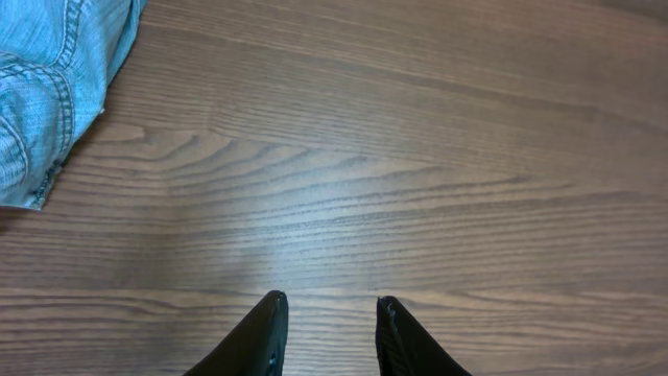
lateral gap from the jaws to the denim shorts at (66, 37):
Left: 17 cm.
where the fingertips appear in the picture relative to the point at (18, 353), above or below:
Above.
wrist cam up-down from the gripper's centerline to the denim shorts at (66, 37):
Up: 6 cm.
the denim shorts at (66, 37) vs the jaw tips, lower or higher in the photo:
Higher.
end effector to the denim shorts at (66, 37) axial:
17 cm.
